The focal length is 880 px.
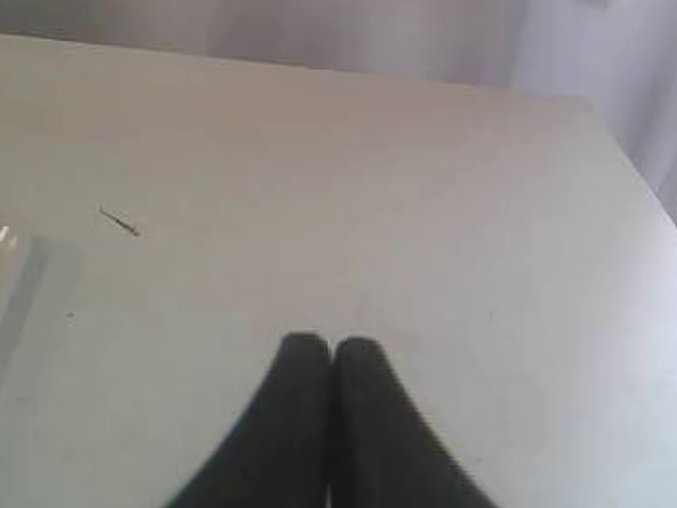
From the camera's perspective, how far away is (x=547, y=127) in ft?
2.348

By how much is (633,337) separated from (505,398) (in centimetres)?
9.9

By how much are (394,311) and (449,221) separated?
0.361 ft

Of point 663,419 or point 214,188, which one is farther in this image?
point 214,188

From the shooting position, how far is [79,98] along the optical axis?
66.6 centimetres

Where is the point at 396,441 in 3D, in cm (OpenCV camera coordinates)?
(0.6, 1.8, 8.9)

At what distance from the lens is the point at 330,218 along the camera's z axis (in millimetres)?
555

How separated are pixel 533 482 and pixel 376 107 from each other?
1.296 feet

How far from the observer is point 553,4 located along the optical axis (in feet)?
2.462

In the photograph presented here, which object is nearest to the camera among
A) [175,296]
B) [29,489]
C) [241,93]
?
[29,489]

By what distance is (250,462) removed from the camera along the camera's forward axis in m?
0.084

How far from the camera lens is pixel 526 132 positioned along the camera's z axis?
70.1cm

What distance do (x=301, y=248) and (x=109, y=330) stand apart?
12.9cm

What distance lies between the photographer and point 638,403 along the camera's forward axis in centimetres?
43.8

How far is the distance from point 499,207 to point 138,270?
24.5 centimetres

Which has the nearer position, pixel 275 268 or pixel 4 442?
pixel 4 442

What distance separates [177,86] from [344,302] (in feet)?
1.012

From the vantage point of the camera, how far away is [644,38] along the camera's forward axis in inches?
30.15

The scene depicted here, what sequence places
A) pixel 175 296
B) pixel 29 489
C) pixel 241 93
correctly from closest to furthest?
pixel 29 489 → pixel 175 296 → pixel 241 93

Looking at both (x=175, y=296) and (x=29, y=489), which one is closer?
(x=29, y=489)

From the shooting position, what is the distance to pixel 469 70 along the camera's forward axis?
78.9 cm

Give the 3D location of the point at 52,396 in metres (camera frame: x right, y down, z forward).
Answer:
(-0.126, 0.062, 0.398)

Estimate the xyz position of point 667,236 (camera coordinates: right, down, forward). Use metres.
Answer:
(0.216, -0.012, 0.584)
